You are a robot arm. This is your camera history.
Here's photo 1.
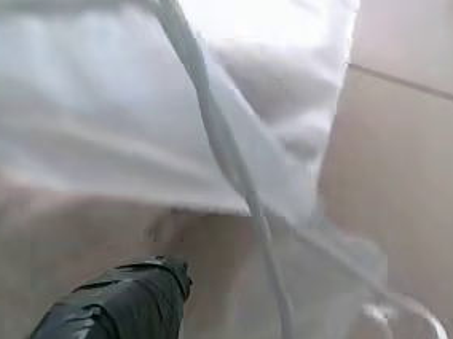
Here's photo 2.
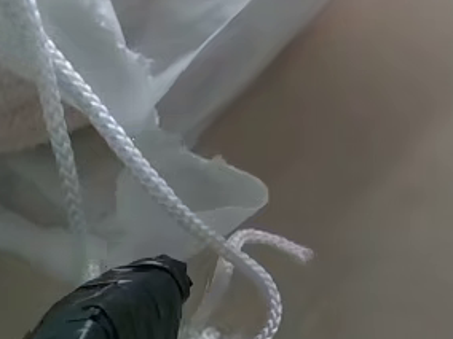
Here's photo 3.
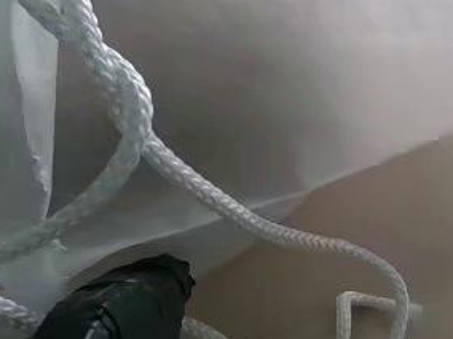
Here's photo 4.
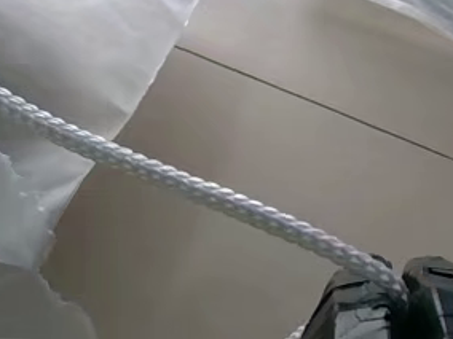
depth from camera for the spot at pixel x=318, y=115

26.1 centimetres

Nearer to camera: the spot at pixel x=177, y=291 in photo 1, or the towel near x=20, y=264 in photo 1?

the spot at pixel x=177, y=291 in photo 1

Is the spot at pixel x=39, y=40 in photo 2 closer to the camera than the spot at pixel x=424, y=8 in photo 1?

yes

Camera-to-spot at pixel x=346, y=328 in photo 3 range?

15.0 centimetres

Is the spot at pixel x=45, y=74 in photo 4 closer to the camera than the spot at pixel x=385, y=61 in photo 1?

yes

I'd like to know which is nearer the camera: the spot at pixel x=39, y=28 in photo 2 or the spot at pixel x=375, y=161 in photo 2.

the spot at pixel x=39, y=28 in photo 2

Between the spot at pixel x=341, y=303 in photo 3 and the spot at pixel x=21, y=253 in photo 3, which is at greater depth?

the spot at pixel x=341, y=303 in photo 3

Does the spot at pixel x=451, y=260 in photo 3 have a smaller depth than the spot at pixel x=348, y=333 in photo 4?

no

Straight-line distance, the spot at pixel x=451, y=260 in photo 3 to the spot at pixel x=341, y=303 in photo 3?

4.2 centimetres

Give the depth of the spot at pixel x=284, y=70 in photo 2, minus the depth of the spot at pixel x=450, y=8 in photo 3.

3.7 centimetres

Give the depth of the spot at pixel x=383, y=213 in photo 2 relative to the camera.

15.1 centimetres

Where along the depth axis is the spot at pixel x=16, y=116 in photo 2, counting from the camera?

14.6 centimetres

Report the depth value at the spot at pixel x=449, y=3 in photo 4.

33.2 centimetres

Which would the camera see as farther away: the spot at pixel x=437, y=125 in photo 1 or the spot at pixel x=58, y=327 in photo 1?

the spot at pixel x=437, y=125 in photo 1

